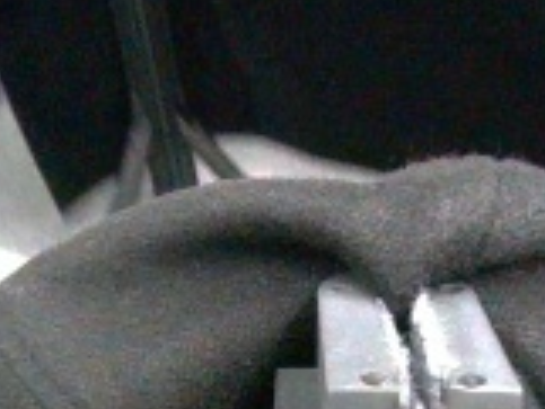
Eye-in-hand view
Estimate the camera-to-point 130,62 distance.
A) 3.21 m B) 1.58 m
B)
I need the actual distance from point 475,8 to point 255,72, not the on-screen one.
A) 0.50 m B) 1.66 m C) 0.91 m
A)
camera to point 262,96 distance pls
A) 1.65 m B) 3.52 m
A)
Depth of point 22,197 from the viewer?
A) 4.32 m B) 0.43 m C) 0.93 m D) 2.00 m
D)
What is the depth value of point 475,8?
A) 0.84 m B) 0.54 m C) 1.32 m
C)
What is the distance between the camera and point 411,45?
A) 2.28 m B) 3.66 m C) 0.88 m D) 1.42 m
D)
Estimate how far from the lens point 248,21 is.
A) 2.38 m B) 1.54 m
B)
